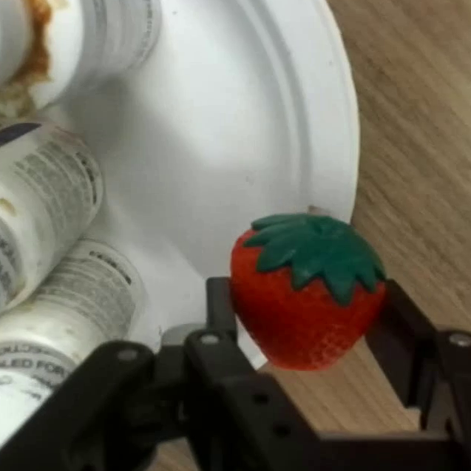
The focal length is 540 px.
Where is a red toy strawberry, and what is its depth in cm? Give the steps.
Pixel: (308, 274)
Edges: (248, 231), (357, 340)
Size in pixels = √((357 - 248)² + (340 - 231)²) = 154 px
Real size ≈ 4.4 cm
Depth = focal length × real size / size in pixels = 540 × 4.4 / 154 = 15.4 cm
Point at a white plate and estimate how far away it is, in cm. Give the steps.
Pixel: (219, 132)
Edges: (103, 167), (357, 118)
Size in pixels = √((357 - 103)² + (167 - 118)²) = 259 px
Real size ≈ 9.2 cm
Depth = focal length × real size / size in pixels = 540 × 9.2 / 259 = 19.2 cm
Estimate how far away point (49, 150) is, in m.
0.175
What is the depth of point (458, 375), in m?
0.105
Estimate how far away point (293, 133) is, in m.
0.181
